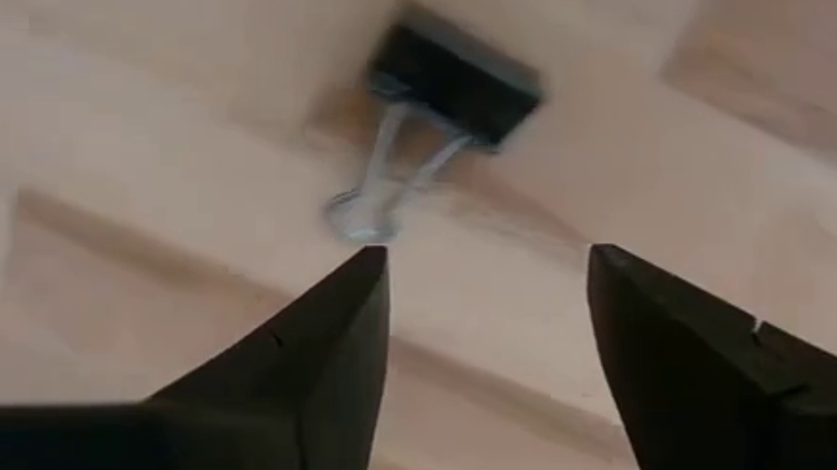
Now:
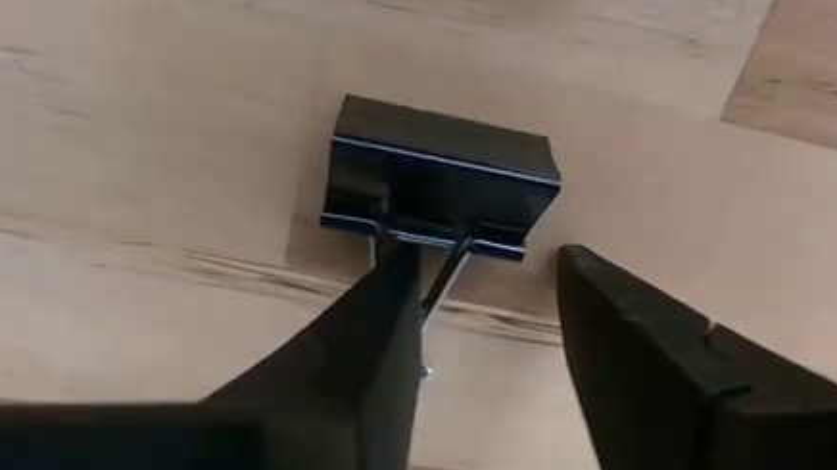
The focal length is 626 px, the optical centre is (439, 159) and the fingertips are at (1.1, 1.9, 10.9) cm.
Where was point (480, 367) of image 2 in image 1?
[443, 244]
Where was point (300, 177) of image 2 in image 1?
[340, 56]
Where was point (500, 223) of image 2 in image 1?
[486, 125]
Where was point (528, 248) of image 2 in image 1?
[502, 150]
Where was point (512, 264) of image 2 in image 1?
[487, 158]
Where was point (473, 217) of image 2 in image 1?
[469, 117]
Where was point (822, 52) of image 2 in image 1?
[738, 40]
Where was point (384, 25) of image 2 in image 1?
out of view
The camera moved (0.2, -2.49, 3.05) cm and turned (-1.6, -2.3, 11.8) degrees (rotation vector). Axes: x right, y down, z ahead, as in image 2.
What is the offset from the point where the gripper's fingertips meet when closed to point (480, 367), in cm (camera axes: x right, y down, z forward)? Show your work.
In image 1: (443, 244)
Lens distortion: small
Without the rotation = (443, 244) rotated by (1.6, 2.3, -11.8) degrees = (483, 221)
Shift in y = 221 - 367 = -146 px
Pixels from centre = 221 - 159 = 62 px
Depth = (focal length * move down - pixels from centre * move ahead) / shift = (626 * (-2.49) - 62 * 3.05) / (-146) = (-1558.74 - 189.1) / (-146) = -1747.84 / (-146) = 12.0 cm
Right of the camera = (x - centre x) * depth / focal length = (480 - 439) * 12.0 / 626 = 0.8 cm
Down from the camera = (y - centre y) * depth / focal length = (367 - 159) * 12.0 / 626 = 4.0 cm
From the fingertips = (right, down, depth) - fingertips = (0.8, 4.0, 12.0) - (1.1, 1.9, 10.9) = (-0.3, 2.1, 1.1) cm
Between the fingers? no
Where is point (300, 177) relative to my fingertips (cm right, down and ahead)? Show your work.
In image 1: (340, 56)
Lens distortion: small
Without the rotation = (340, 56) rotated by (1.6, 2.3, -11.8) degrees = (344, 59)
Shift in y = 59 - 177 = -118 px
Pixels from centre = 59 - 159 = -100 px
Depth = (focal length * move down - pixels from centre * move ahead) / shift = (626 * (-2.49) - (-100) * 3.05) / (-118) = (-1558.74 - (-305)) / (-118) = -1253.74 / (-118) = 10.6 cm
Right of the camera = (x - centre x) * depth / focal length = (300 - 439) * 10.6 / 626 = -2.4 cm
Down from the camera = (y - centre y) * depth / focal length = (177 - 159) * 10.6 / 626 = 0.3 cm
From the fingertips = (right, down, depth) - fingertips = (-2.4, 0.3, 10.6) - (1.1, 1.9, 10.9) = (-3.5, -1.6, -0.3) cm
Between the fingers? maybe
